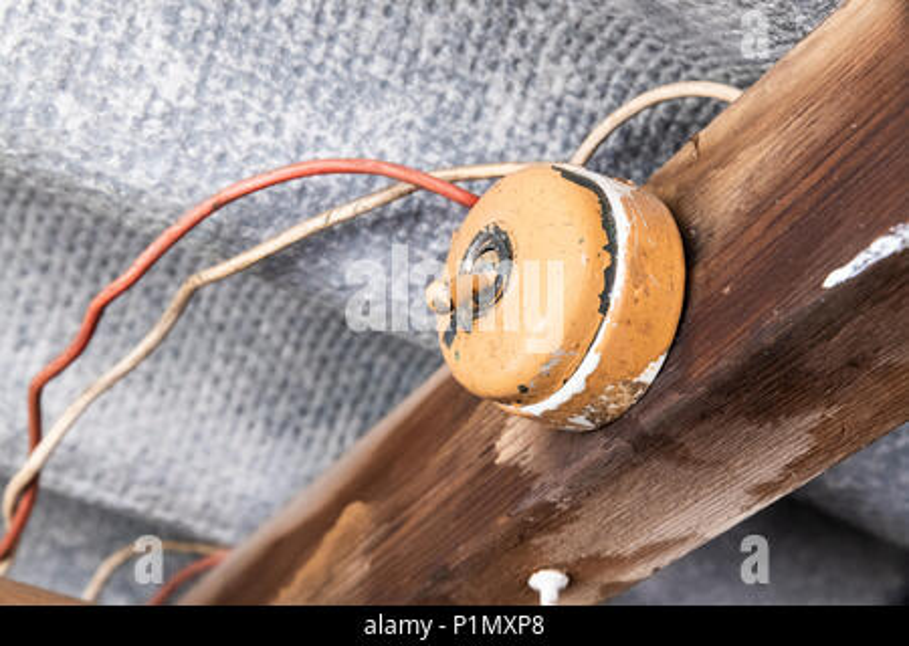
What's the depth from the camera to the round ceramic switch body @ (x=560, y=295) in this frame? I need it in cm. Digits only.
34.5
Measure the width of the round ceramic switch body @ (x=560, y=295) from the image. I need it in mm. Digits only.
58
